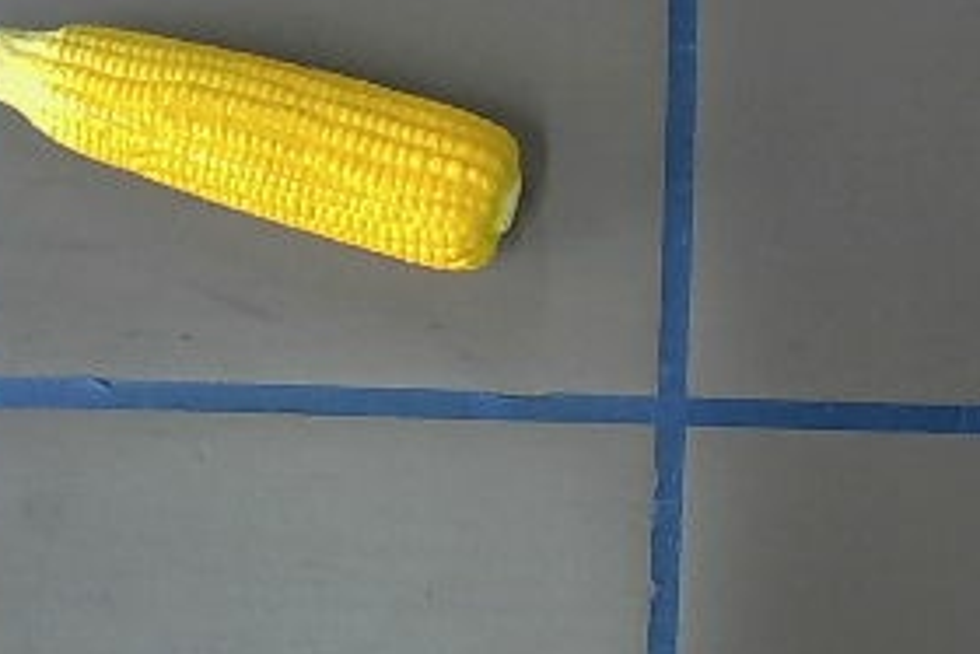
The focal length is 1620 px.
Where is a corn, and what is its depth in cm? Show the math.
Pixel: (369, 166)
Opposite edges: (214, 201), (256, 57)
Span in pixels = √((256 − 214)² + (201 − 57)²) = 150 px
Actual span ≈ 4.6 cm
Depth = focal length × actual span / span in pixels = 1620 × 4.6 / 150 = 49.7 cm
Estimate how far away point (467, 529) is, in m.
0.539
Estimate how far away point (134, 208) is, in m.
0.536
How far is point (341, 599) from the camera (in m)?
0.539
